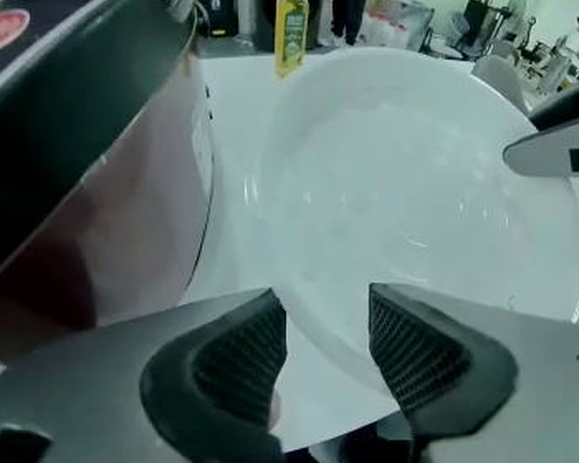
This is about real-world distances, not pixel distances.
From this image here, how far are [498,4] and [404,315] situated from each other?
16.560 feet

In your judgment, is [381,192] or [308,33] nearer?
[381,192]

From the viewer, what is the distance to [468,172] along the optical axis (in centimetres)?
16.1

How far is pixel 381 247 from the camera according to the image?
0.500 ft

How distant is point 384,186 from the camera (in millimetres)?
161

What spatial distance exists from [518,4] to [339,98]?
518.2 cm

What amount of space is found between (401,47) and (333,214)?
279.9 cm

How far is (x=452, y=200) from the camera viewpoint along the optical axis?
6.28 inches

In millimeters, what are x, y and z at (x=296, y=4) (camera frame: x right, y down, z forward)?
(0, -344, 282)

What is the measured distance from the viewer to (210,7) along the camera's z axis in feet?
5.608

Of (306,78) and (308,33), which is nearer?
(306,78)

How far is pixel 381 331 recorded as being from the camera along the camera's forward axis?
10.8 cm

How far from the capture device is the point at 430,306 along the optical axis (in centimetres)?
8.8

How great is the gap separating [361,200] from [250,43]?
8.369 feet

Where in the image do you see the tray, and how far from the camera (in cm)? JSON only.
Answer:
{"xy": [407, 190], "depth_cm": 16.2}

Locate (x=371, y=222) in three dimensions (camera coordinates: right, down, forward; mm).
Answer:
(52, -5, 155)

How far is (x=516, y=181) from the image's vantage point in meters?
0.141

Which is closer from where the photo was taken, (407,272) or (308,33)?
(407,272)

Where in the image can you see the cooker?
(12,157)
